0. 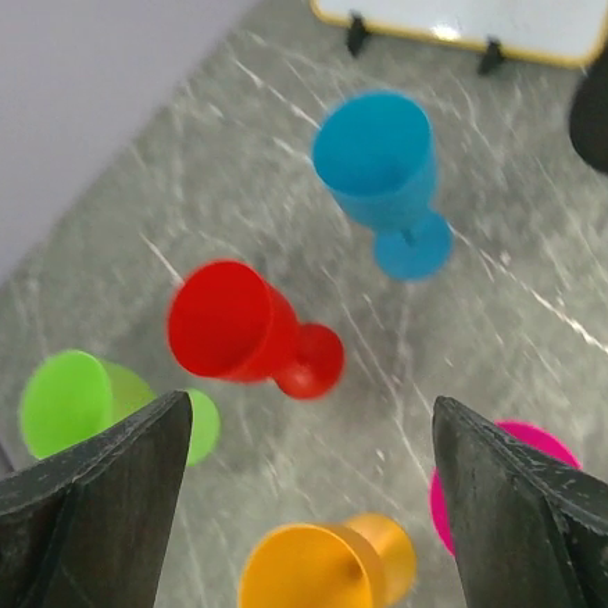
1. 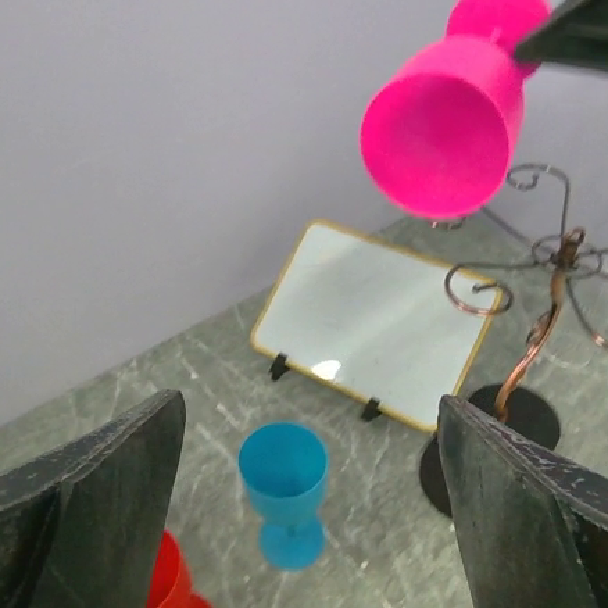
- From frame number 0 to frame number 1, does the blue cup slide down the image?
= yes
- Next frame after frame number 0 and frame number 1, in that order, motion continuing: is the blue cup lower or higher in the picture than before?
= lower
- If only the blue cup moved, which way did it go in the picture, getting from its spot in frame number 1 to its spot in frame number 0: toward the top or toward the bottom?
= toward the top
